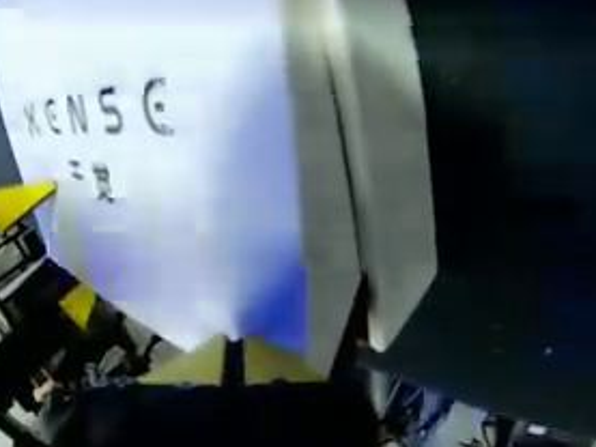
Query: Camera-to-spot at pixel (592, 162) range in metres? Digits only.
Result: 0.105
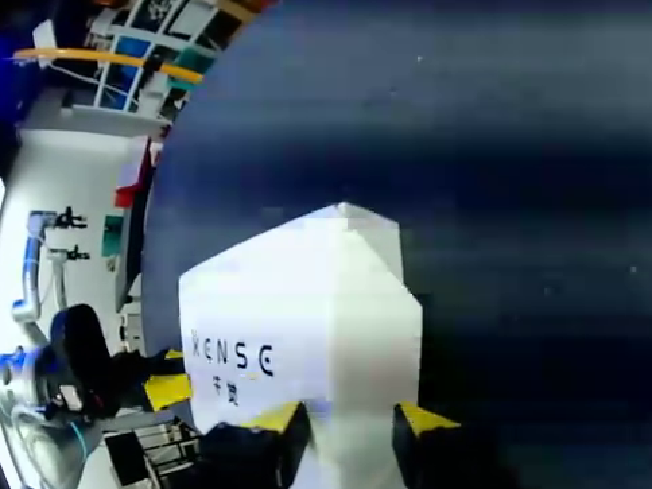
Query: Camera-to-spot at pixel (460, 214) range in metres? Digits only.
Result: 0.115
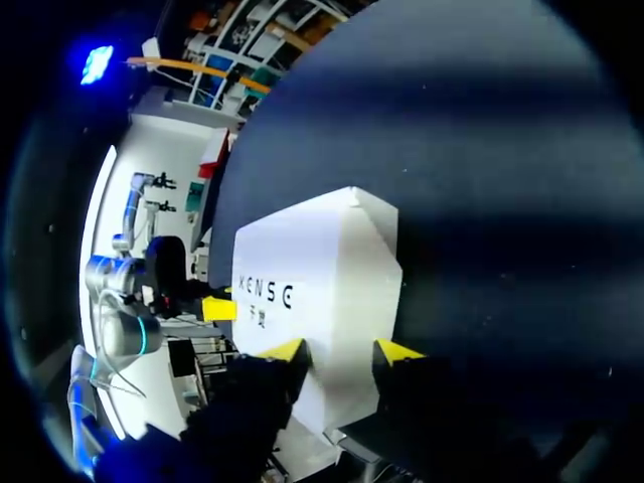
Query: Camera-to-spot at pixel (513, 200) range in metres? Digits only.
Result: 0.076
